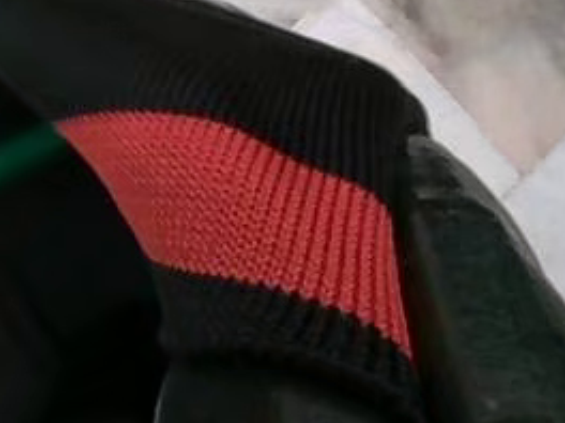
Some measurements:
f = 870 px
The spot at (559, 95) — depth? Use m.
0.953
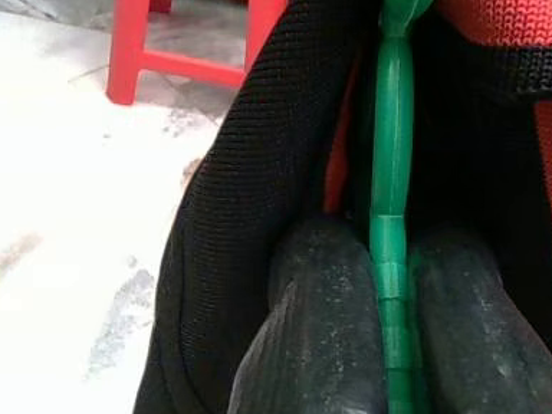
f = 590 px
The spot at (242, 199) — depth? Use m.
0.090
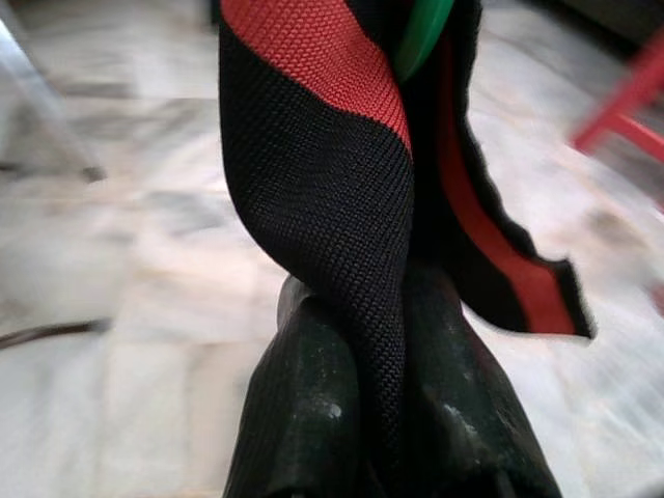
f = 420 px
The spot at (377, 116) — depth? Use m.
0.070
